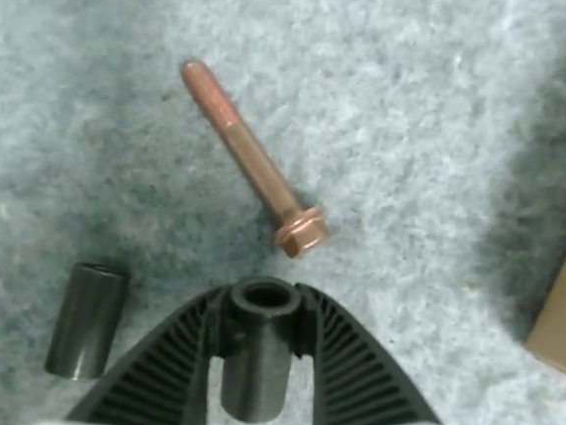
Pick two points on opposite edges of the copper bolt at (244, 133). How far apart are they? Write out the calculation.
Physical size ≈ 7.1 cm
Edges: (206, 65), (310, 248)
Apparent size = √((310 - 206)² + (248 - 65)²) = 210 px
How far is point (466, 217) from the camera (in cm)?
14.1
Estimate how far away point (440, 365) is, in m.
0.14
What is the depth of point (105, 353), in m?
0.14
